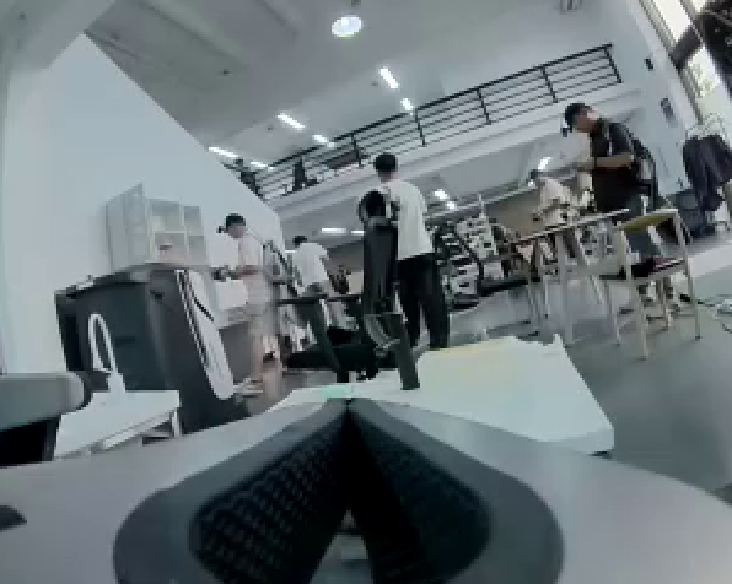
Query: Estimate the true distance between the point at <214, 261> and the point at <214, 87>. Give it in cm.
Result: 531.2 cm
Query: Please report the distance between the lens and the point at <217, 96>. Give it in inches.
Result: 273.6 in
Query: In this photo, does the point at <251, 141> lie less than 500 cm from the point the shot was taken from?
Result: nope
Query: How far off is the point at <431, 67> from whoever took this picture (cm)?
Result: 630.8 cm
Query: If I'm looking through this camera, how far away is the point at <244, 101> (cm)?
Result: 688.5 cm
